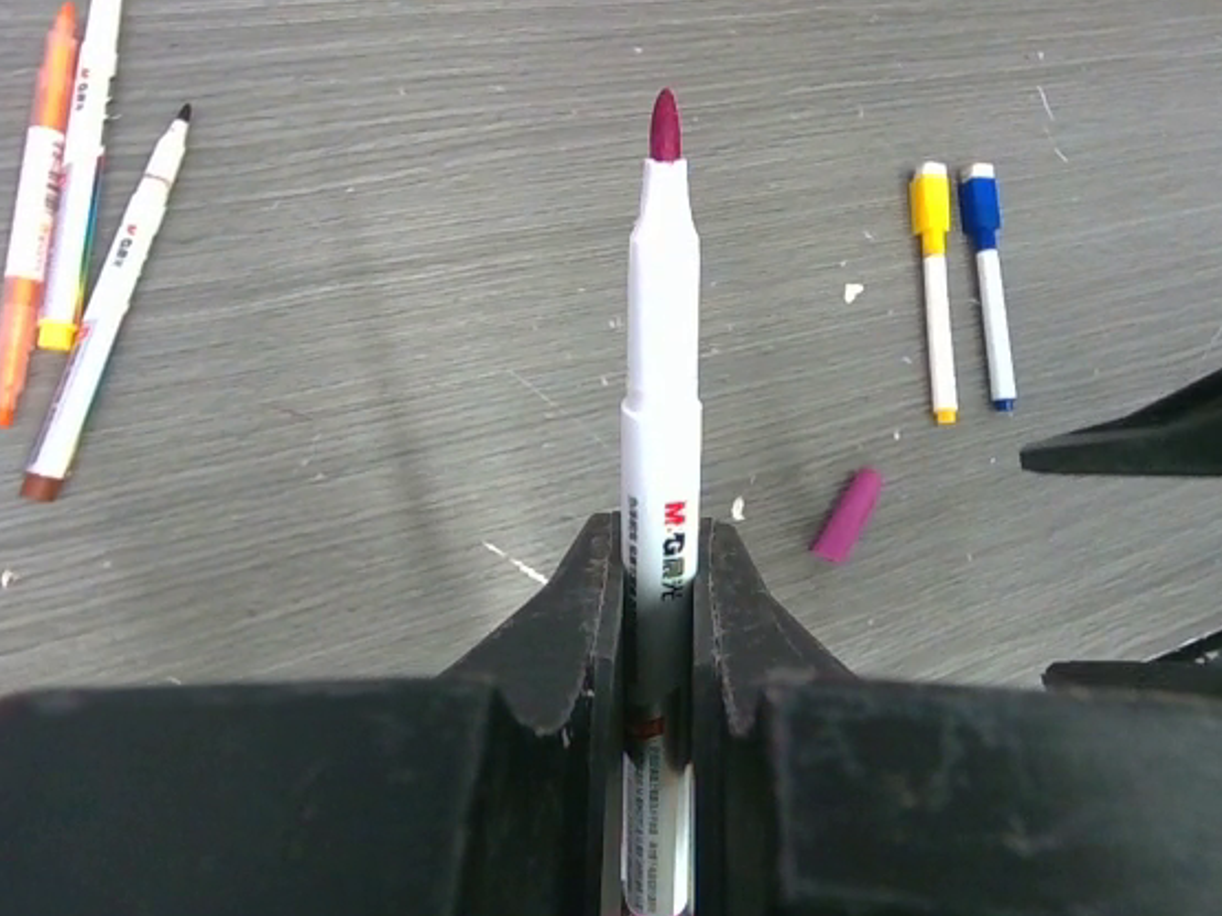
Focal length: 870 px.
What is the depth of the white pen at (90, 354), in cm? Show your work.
Physical size ≈ 13.2 cm
Edges: (37, 499), (181, 109)
Apparent size = √((181 − 37)² + (499 − 109)²) = 416 px
Depth = focal length × physical size / apparent size = 870 × 13.2 / 416 = 27.6 cm
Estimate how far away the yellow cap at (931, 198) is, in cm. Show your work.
Physical size ≈ 4.0 cm
Edges: (931, 161), (931, 254)
Apparent size = 254 − 161 = 93 px
Depth = focal length × physical size / apparent size = 870 × 4.0 / 93 = 37.4 cm
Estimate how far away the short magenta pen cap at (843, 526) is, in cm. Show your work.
Physical size ≈ 4.0 cm
Edges: (827, 558), (874, 471)
Apparent size = √((874 − 827)² + (558 − 471)²) = 99 px
Depth = focal length × physical size / apparent size = 870 × 4.0 / 99 = 35.2 cm
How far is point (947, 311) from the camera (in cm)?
36.9
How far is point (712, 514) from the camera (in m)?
0.330
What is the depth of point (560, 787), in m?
0.066
